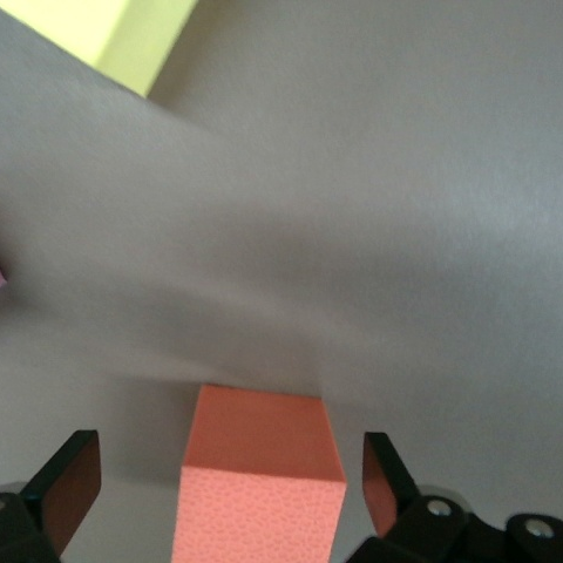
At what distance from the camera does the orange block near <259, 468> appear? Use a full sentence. The depth of the orange block near <259, 468> is 168 mm.
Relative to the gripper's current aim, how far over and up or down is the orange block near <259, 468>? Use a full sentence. To aim the arm at the orange block near <259, 468>, jog it 10 mm to the right and 6 mm down.
